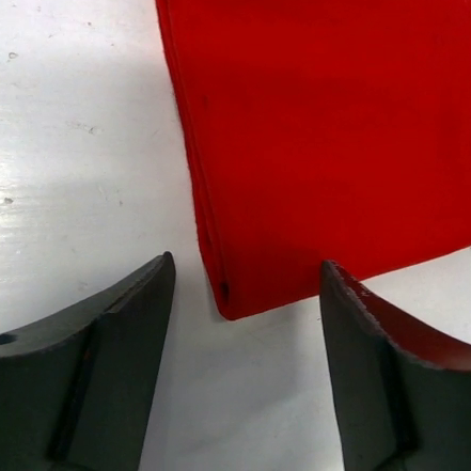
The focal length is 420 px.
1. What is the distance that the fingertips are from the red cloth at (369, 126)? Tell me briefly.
About 9.9 centimetres from the red cloth.
